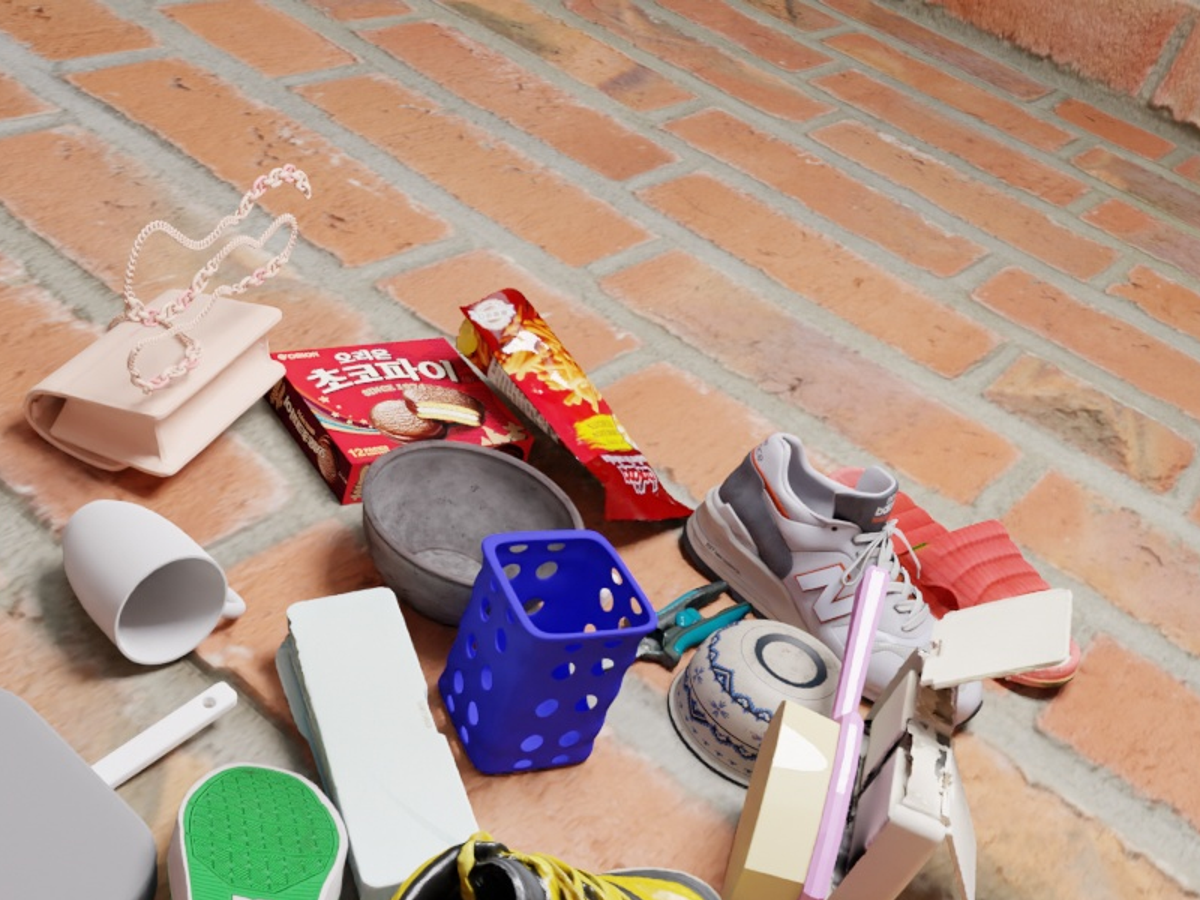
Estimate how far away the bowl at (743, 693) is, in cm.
85.8
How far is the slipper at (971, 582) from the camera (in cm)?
104.1
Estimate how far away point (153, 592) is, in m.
0.77
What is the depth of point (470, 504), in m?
0.85
